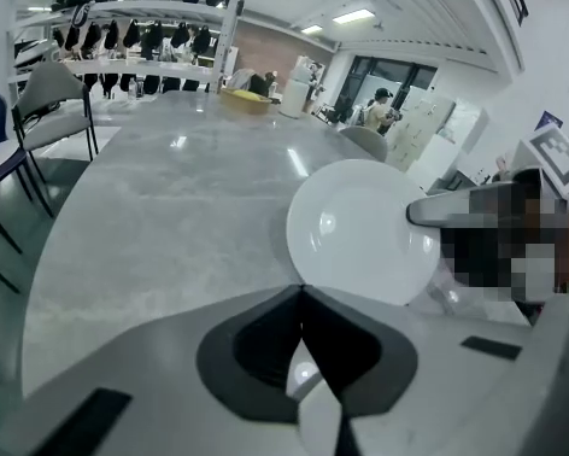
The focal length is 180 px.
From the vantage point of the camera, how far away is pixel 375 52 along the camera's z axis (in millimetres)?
2875

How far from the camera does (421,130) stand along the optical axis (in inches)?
81.48

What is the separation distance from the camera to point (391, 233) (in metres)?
0.153

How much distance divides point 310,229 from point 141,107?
0.505m

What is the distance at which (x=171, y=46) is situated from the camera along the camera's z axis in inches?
37.77

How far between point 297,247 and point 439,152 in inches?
113.79

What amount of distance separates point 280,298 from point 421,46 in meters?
4.711

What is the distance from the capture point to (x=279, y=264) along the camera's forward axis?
17.2 cm

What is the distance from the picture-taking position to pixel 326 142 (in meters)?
0.476

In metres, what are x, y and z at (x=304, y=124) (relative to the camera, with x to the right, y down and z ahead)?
(0.066, -0.356, 0.561)

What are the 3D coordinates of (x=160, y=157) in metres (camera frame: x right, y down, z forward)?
(-0.182, -0.096, 0.225)

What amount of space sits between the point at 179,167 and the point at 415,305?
0.344 meters

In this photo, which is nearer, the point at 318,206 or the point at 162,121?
the point at 318,206

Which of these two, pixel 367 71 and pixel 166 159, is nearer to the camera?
pixel 166 159

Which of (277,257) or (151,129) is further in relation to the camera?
(151,129)

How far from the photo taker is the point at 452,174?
185.8cm

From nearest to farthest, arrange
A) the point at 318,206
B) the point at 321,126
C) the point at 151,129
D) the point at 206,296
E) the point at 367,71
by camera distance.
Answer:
1. the point at 206,296
2. the point at 318,206
3. the point at 151,129
4. the point at 321,126
5. the point at 367,71

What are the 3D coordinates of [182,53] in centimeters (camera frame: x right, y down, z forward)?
(-93.8, -146.3, 103.5)

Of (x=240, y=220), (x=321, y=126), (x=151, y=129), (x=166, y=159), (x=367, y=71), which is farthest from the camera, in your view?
(x=367, y=71)

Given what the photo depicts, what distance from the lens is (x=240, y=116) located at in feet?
1.440

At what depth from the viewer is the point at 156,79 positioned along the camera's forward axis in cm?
113.1

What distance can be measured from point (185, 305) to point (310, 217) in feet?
0.413

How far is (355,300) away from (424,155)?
117.80 inches
